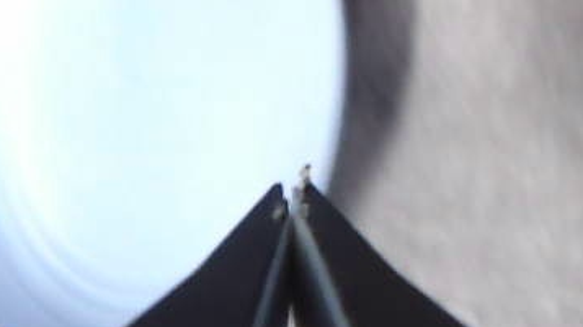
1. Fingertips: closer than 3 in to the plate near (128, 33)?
No.
